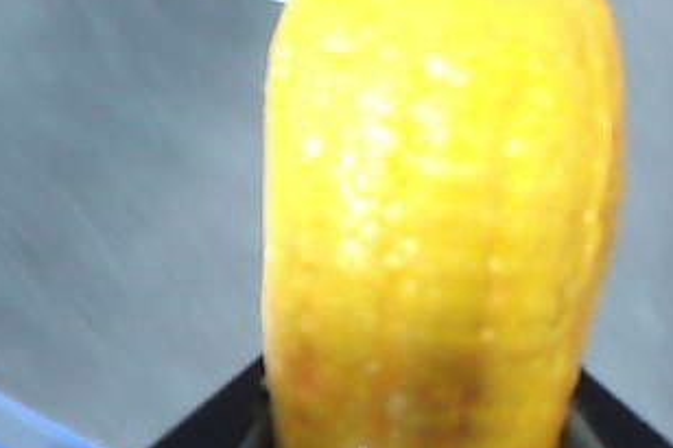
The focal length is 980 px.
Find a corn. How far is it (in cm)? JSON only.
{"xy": [442, 81], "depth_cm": 9.3}
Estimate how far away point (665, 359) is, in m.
0.326
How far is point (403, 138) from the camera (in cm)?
9.3
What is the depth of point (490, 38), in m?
0.095
